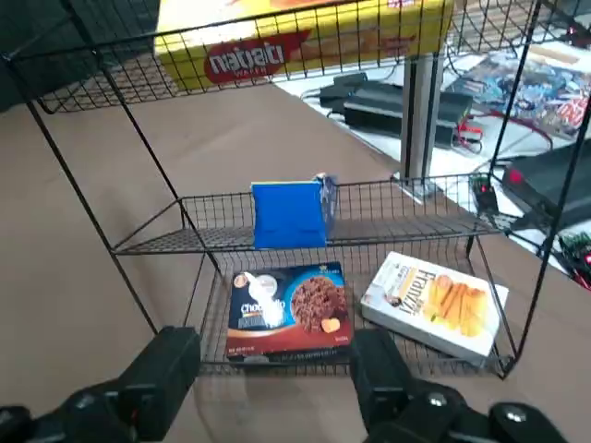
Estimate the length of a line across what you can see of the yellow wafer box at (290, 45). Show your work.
Physical size: about 19.1 cm
Endpoints: (154, 45), (440, 45)
Size in the image = 440 - 154 = 286 px
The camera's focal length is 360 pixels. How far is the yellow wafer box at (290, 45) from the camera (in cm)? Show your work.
Distance from the camera = focal length * physical size / size in the image = 360 * 19.1 / 286 = 24.0 cm
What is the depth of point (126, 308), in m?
0.58
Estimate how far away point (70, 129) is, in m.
1.06
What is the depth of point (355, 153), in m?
0.75
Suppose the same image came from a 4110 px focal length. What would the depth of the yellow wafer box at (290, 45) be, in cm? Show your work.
Distance from the camera = focal length * physical size / size in the image = 4110 * 19.1 / 286 = 274.5 cm
